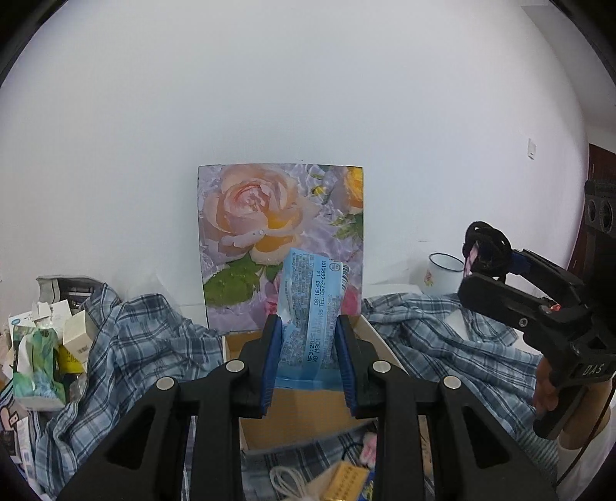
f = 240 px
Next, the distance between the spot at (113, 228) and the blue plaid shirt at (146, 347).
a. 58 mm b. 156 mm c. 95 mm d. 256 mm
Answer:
d.
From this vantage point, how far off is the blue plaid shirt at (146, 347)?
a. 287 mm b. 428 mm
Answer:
a.
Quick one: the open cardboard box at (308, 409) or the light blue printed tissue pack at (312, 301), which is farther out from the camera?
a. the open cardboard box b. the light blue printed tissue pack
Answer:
a.
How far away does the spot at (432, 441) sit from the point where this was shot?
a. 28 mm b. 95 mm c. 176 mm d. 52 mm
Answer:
d.
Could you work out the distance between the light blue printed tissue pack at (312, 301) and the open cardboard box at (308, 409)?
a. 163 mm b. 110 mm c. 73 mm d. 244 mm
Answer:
d.
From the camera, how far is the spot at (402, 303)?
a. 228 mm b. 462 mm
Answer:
b.
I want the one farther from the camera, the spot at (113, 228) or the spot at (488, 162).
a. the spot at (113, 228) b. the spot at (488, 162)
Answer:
b.
